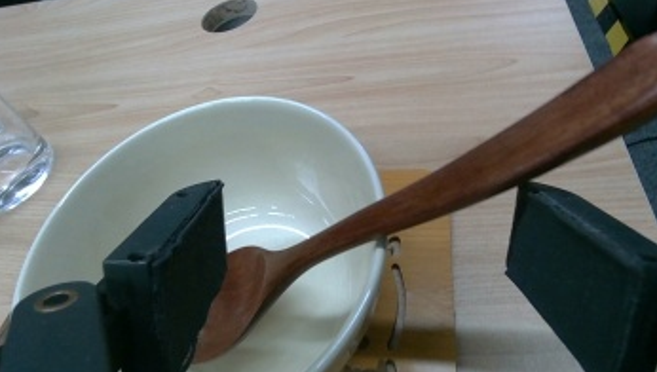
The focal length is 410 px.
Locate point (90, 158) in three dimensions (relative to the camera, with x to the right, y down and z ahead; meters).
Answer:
(-0.158, -0.018, 0.272)

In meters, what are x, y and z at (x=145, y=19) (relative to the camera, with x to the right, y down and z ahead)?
(-0.167, -0.152, 0.372)

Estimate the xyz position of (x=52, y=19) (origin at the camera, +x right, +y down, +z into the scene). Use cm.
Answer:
(-28.2, -17.0, 41.6)

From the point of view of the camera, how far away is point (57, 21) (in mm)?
411

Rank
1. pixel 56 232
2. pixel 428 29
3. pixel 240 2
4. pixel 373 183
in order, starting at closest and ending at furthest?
pixel 373 183 < pixel 56 232 < pixel 428 29 < pixel 240 2

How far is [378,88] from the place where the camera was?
0.825 ft

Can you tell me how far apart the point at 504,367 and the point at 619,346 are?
0.315 ft

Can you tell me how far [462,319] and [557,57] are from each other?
0.166 meters

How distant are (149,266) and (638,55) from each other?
9.3 cm

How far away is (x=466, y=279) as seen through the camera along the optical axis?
172 millimetres

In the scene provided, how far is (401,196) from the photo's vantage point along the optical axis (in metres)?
0.105

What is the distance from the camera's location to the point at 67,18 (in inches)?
16.21

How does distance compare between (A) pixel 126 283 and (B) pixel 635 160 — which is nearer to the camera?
(A) pixel 126 283

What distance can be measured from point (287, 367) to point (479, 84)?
0.181 metres

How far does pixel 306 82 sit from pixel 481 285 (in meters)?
0.167

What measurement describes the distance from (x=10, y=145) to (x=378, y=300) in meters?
0.235

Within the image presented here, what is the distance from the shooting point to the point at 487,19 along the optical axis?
268 millimetres

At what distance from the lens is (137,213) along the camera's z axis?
169mm

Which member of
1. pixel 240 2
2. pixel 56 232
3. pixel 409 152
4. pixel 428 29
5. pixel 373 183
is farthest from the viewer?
pixel 240 2

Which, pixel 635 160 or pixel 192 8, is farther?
pixel 635 160

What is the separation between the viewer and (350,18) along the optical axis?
30.3 centimetres

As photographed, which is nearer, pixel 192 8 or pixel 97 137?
pixel 97 137

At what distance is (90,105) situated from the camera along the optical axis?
1.013 feet
